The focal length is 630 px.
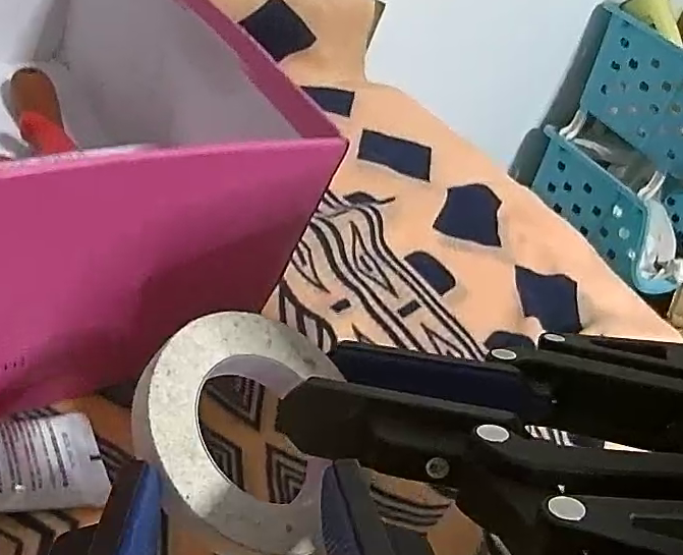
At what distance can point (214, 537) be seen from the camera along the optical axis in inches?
4.54

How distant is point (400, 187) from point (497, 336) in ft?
0.401

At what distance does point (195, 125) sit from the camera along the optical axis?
0.248m

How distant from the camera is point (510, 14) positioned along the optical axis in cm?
68.2

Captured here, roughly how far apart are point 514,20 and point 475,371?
2.161 feet

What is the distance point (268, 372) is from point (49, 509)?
0.291 ft

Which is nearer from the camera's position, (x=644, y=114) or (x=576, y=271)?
(x=576, y=271)

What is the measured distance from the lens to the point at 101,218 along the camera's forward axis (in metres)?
0.148

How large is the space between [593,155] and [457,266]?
619mm

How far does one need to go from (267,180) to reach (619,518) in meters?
0.129

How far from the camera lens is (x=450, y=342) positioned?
306 mm

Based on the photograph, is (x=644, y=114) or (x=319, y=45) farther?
(x=644, y=114)

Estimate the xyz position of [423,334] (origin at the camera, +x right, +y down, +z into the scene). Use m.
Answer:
(0.041, 0.027, 0.304)

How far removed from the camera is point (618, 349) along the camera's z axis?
0.177 m

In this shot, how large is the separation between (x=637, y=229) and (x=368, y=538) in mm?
848

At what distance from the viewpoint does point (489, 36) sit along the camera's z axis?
0.687 metres

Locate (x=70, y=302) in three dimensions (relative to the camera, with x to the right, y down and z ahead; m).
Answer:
(-0.076, 0.007, 0.165)

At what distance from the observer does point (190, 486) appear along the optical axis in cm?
11.7

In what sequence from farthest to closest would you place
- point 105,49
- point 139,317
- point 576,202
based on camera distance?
point 576,202, point 105,49, point 139,317

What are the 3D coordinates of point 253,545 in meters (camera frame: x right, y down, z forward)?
(-0.016, 0.054, 0.117)

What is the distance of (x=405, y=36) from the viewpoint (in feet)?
1.987

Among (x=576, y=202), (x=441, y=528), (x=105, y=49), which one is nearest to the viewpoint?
(x=441, y=528)
